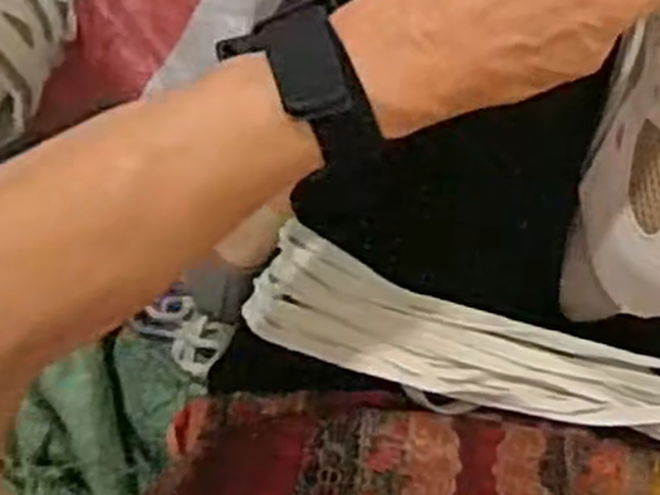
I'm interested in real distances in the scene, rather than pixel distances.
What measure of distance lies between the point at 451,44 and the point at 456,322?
0.15 meters

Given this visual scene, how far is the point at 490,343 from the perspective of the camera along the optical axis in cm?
44.2

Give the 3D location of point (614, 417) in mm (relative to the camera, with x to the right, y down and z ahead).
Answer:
(131, 78, 422)

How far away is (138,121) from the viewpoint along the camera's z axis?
33.5cm

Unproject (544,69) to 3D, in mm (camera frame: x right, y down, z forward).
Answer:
(81, -66, 351)

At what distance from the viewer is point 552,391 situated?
17.02 inches

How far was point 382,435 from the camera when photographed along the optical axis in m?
0.40

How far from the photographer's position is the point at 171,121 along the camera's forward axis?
332 mm

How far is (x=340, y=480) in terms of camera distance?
0.38m

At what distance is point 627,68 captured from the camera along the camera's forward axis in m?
0.42

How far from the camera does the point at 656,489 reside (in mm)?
389

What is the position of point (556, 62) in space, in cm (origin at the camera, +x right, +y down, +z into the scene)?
(8.5, -6.9, 35.0)

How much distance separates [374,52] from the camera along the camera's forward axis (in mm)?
343
